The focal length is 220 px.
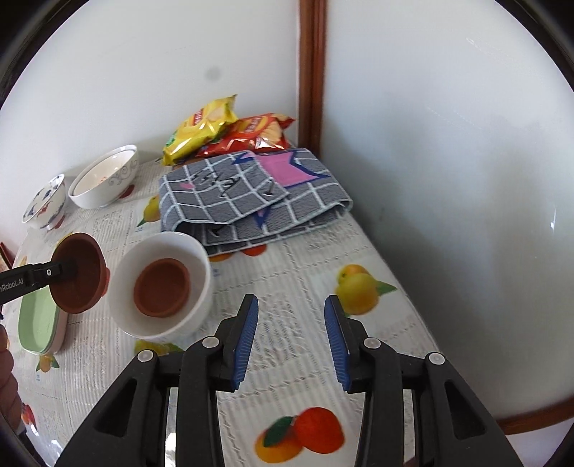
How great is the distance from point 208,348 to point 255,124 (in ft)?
1.42

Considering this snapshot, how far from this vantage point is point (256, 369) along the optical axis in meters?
0.19

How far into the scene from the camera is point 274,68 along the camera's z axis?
0.43 m

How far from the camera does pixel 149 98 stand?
0.36m

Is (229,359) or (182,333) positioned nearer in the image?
(229,359)

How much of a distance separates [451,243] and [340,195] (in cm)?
19.8

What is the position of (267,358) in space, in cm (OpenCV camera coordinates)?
(-2.3, 11.2, 19.6)

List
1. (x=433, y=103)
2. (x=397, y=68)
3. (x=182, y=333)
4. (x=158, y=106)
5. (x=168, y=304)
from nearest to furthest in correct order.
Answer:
(x=182, y=333)
(x=168, y=304)
(x=433, y=103)
(x=397, y=68)
(x=158, y=106)

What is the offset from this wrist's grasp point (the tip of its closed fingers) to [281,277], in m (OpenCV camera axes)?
(-0.012, 0.002, 0.127)

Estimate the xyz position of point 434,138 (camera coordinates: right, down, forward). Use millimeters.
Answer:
(214, -159, 250)

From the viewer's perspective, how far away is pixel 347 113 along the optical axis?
0.42 metres

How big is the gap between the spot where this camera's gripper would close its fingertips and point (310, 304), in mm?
113

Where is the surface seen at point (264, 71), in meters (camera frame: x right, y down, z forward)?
(-0.069, -0.439, 0.431)

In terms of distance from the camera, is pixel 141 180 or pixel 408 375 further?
pixel 141 180

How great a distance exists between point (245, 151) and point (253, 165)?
4.1 cm

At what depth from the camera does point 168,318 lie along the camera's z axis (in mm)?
188

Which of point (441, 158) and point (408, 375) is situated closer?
point (408, 375)

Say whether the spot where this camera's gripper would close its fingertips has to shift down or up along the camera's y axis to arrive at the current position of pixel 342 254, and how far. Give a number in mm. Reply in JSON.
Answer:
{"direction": "up", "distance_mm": 24}

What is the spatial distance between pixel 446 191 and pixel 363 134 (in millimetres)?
220

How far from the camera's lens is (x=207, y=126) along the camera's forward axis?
0.35m

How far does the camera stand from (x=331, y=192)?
0.28 m

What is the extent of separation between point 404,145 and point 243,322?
37.0 cm

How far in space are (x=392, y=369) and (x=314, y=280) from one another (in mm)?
194

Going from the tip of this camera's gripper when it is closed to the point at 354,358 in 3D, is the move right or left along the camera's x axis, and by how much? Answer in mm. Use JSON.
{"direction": "right", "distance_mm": 22}

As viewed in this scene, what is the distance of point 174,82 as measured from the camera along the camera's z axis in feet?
1.20

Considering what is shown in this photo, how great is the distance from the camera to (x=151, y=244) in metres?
0.22

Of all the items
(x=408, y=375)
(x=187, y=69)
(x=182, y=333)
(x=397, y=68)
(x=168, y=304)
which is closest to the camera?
(x=408, y=375)
